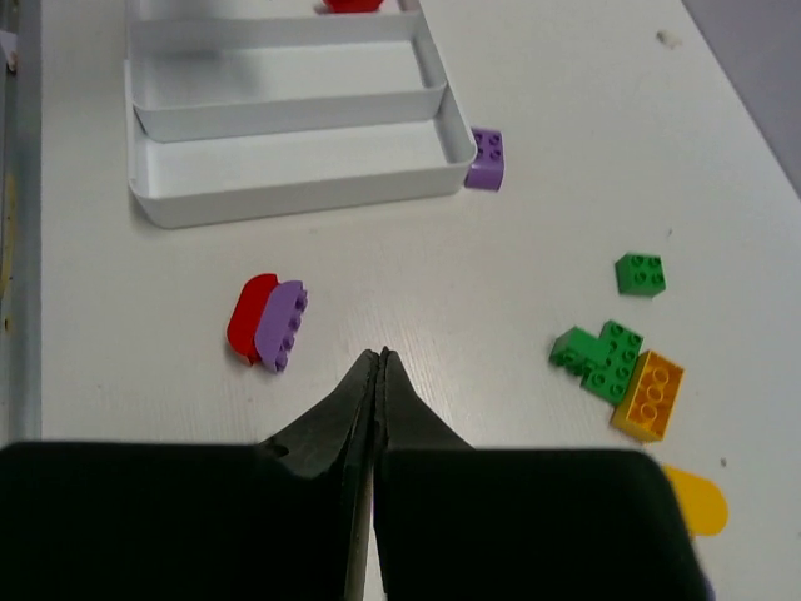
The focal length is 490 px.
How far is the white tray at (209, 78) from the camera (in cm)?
42.5
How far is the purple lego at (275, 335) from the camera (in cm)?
35.2
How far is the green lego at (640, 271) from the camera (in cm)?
43.8
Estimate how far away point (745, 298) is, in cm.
44.4
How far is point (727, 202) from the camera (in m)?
0.484
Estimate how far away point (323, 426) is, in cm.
8.9
